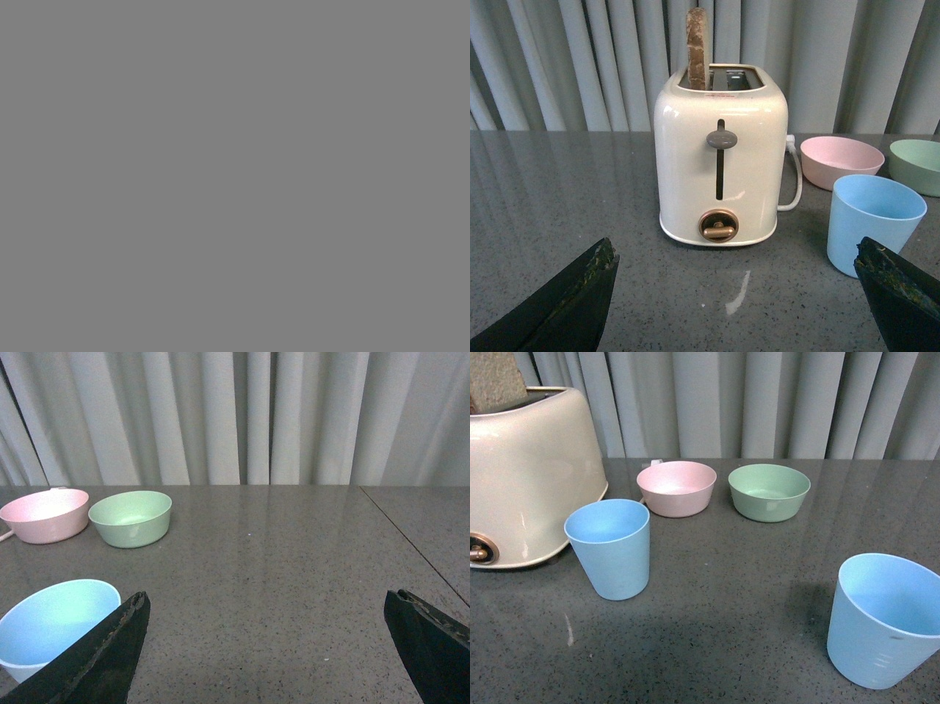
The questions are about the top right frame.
- measured depth of the cream toaster @ [720, 168] (cm): 25.8
